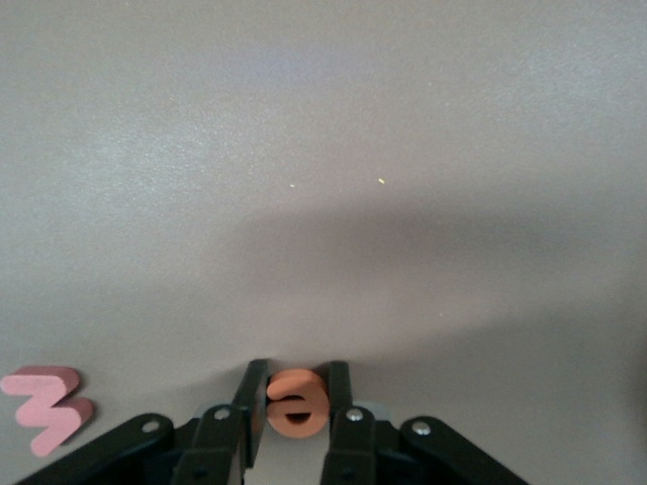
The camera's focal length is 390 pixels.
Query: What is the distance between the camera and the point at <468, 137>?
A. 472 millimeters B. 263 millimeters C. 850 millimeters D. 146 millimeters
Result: D
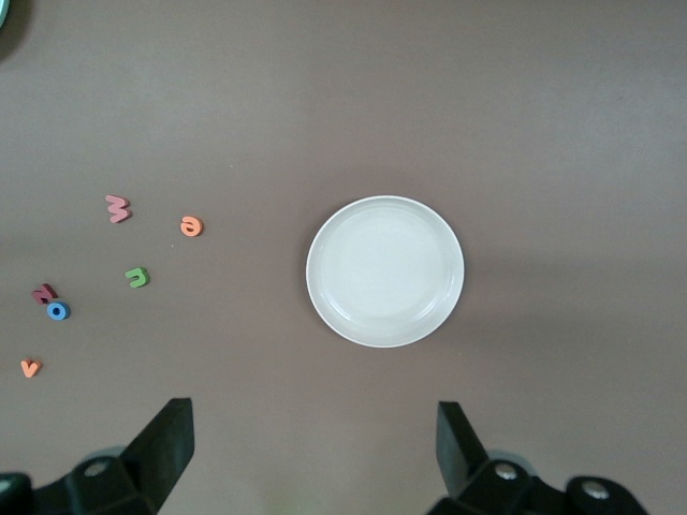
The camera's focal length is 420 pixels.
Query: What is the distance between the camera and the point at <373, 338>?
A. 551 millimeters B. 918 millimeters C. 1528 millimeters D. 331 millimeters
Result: A
